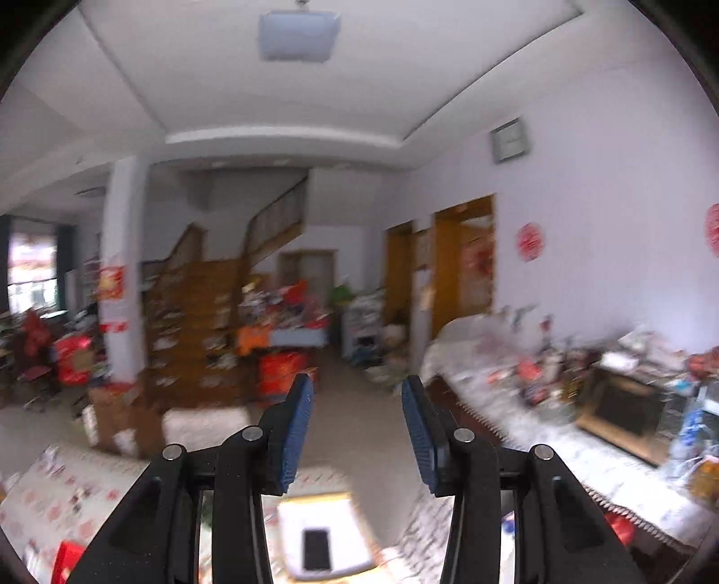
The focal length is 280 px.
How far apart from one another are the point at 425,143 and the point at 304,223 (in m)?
2.855

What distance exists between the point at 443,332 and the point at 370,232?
10.650 feet

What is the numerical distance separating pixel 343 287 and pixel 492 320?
347.0 centimetres

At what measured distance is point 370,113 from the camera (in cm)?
191.8

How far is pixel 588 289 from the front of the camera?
1122 millimetres

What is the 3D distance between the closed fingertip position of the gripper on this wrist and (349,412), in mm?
2735

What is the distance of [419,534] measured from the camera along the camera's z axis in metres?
0.605

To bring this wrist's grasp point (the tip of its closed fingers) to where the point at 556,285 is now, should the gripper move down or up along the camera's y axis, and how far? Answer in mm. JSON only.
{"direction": "up", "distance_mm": 192}

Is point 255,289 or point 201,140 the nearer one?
point 201,140

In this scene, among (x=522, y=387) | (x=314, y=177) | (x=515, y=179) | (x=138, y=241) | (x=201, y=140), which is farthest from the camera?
(x=314, y=177)

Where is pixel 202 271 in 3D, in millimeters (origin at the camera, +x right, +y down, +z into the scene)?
(-2443, -630, 3921)

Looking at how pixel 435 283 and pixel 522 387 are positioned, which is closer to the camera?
pixel 522 387

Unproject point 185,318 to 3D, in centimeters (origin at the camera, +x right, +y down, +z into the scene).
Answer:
(-240.9, 11.8, 340.1)

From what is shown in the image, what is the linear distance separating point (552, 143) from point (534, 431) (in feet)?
5.513

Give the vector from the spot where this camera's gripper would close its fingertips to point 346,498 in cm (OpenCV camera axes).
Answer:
(-2.8, 55.9, 59.7)

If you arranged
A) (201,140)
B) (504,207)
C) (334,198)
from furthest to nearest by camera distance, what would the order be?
(334,198) → (201,140) → (504,207)

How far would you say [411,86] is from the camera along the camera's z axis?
144.3cm

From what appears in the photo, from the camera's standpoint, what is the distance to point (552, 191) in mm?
1282

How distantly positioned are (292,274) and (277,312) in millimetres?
1712

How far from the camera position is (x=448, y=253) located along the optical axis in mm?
2785

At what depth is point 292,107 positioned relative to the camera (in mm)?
1782

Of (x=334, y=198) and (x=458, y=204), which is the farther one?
(x=334, y=198)

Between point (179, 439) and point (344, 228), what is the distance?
4461 millimetres

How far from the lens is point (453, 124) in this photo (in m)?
1.841

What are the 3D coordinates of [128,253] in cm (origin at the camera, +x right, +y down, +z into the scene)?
(-227.9, -57.1, 203.5)

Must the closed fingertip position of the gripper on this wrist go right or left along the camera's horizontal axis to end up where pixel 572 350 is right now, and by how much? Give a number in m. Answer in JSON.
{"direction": "right", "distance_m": 1.189}

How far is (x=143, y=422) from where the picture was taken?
0.887m
